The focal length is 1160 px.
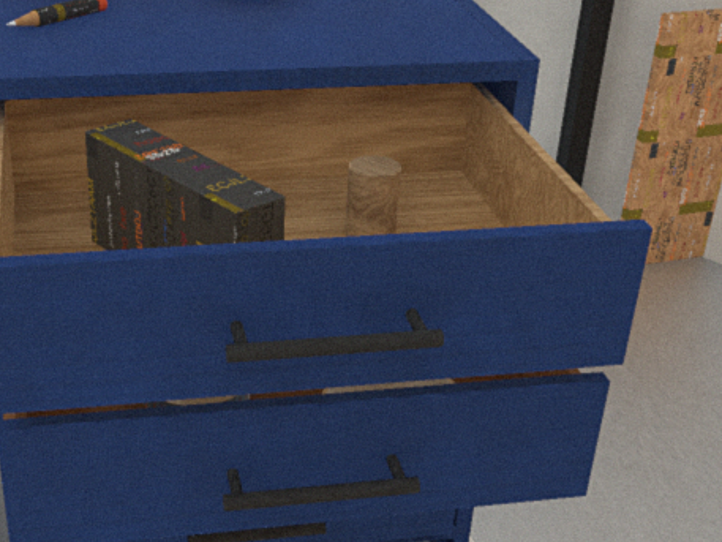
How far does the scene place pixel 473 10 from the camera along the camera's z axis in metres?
1.072

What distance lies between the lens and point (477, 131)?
1004 millimetres

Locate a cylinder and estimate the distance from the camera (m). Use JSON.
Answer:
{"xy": [372, 196], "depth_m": 0.894}

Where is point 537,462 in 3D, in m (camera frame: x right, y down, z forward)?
(0.124, 0.135, 0.824)

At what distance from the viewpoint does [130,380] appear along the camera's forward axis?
699 millimetres

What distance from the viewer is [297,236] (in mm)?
920

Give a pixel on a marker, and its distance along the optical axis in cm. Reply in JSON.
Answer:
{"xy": [62, 11], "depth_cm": 97.8}

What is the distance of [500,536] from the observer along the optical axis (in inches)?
102.59

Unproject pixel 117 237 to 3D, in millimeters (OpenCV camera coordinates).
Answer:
(-181, -25, 861)

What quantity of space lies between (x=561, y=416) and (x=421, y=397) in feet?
0.347

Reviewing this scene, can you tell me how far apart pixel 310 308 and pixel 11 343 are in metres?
0.179

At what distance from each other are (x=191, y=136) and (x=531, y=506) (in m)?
1.928

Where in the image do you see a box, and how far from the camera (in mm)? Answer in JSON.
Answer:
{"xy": [171, 195], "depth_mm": 790}

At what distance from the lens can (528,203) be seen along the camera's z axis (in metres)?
0.903

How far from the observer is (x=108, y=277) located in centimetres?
66.3

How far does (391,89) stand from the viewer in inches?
39.35

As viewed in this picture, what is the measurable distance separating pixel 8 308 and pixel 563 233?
1.097 ft
